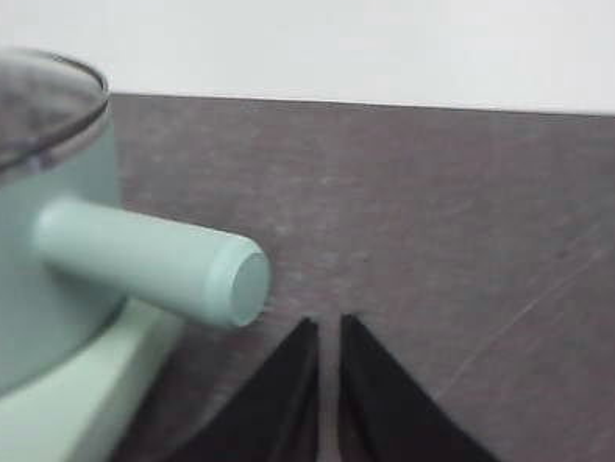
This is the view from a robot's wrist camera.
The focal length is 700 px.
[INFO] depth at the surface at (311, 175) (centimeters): 57.9
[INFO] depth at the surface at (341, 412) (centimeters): 11.7
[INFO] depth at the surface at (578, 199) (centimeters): 53.0
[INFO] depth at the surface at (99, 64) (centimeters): 78.5
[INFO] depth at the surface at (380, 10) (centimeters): 69.4
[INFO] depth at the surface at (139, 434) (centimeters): 33.0
